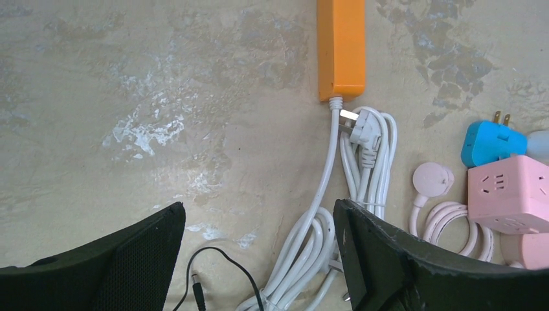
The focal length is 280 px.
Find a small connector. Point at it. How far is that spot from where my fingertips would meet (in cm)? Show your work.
Where the fingertips would meet: pixel (263, 203), depth ≈ 14.8 cm
Small connector: pixel (492, 142), depth ≈ 30.7 cm
Forward = object depth − fingertip depth = 30.7 − 14.8 = 15.9 cm
Right of the fingertips ≈ 24.7 cm
Down from the fingertips ≈ -4.1 cm
Distance = √(forward² + right² + down²) = √(15.9² + 24.7² + (-4.1)²) = 29.7 cm
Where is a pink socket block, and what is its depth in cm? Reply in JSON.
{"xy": [507, 202], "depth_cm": 26.0}
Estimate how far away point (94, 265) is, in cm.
7.5
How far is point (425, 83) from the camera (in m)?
0.315
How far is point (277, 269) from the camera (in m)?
0.264
